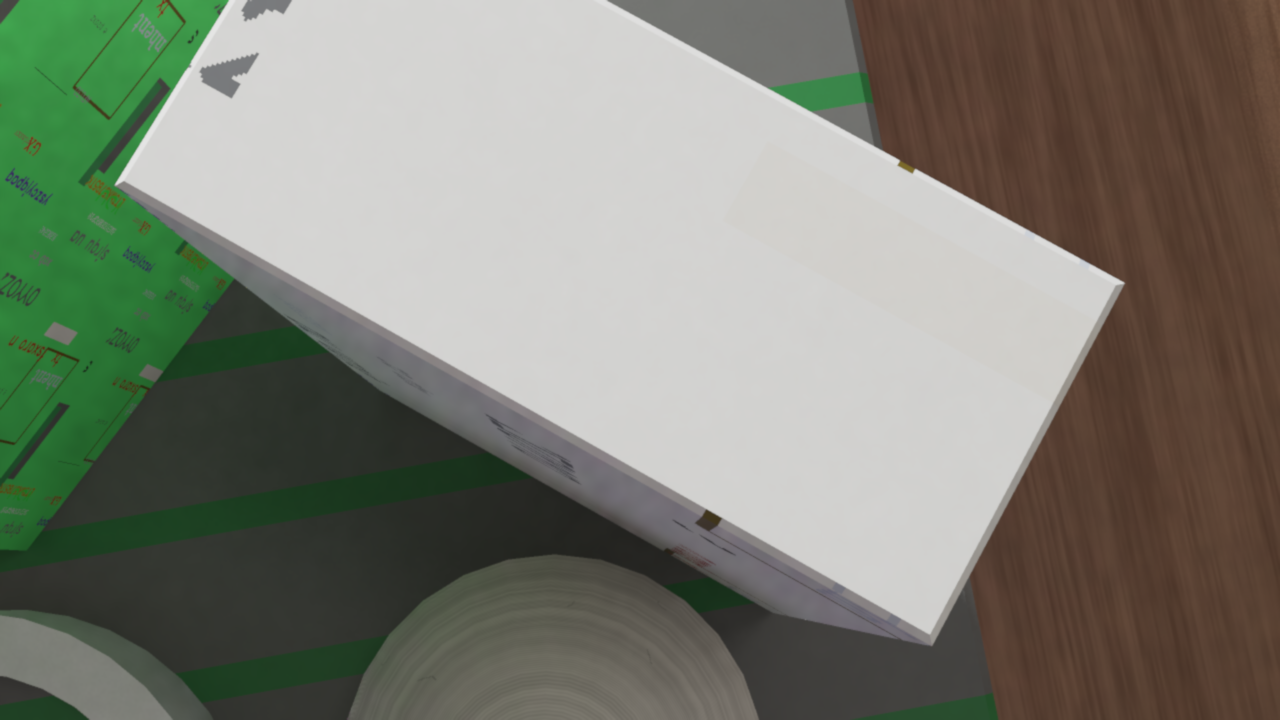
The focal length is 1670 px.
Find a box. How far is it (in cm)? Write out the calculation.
Pixel: (636, 283)
Edge pixels: (204, 42), (1016, 485)
Size in pixels = sqrt((1016 - 204)**2 + (485 - 42)**2) = 925 px
Actual size ~ 8.7 cm
Depth = focal length * actual size / size in pixels = 1670 * 8.7 / 925 = 15.7 cm
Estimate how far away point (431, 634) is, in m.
0.266
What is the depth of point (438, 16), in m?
0.160
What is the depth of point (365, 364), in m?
0.242
